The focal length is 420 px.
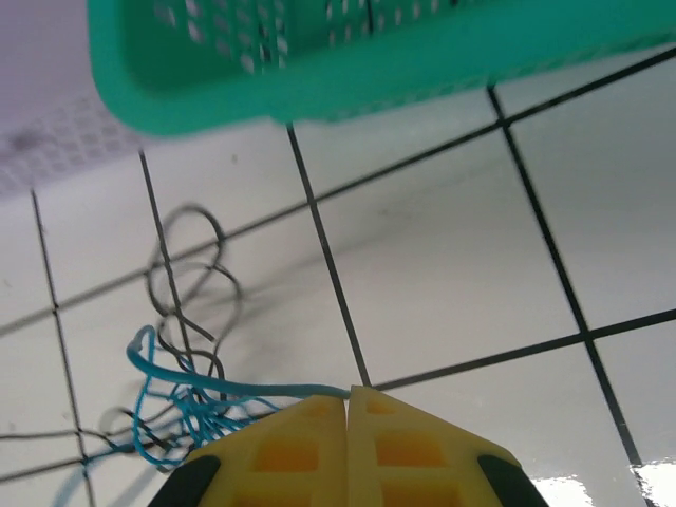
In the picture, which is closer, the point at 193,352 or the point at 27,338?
the point at 193,352

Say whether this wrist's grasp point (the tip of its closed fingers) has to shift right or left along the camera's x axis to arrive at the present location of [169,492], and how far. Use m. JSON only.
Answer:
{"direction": "left", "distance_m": 0.025}

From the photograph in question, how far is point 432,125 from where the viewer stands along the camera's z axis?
20.1 cm

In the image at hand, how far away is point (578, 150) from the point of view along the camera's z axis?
0.179 m

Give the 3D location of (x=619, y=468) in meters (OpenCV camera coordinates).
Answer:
(0.114, 0.085, 0.168)

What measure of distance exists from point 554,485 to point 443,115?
171mm

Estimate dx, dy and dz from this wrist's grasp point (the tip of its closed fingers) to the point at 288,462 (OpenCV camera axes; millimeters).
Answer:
(-10, 1, -22)

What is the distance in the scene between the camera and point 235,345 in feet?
0.760

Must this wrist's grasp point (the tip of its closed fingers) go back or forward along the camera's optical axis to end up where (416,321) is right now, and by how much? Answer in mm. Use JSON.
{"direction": "forward", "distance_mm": 106}

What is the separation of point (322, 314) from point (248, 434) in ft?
0.474

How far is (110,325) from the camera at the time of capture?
263 millimetres

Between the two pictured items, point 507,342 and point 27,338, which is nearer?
point 507,342

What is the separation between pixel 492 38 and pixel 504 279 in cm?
11.5

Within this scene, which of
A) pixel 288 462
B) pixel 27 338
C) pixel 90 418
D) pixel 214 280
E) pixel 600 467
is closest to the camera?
pixel 288 462

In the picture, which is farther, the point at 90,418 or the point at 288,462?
the point at 90,418

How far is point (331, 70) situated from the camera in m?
0.107

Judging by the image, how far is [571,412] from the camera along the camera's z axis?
17.5 centimetres

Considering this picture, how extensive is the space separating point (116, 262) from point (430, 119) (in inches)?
8.19

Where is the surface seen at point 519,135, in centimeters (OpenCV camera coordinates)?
(8.2, -5.5, 18.7)

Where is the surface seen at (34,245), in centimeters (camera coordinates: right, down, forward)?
(-21.4, -0.9, 29.1)

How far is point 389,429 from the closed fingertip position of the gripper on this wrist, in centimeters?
2.3

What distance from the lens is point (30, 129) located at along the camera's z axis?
0.634 ft

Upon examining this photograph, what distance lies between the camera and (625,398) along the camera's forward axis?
0.552 ft

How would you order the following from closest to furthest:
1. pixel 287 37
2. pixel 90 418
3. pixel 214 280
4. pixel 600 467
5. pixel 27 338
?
pixel 600 467 → pixel 287 37 → pixel 214 280 → pixel 90 418 → pixel 27 338

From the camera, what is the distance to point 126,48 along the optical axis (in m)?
0.131

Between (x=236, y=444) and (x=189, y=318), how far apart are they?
0.189 metres

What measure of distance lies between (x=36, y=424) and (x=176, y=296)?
147mm
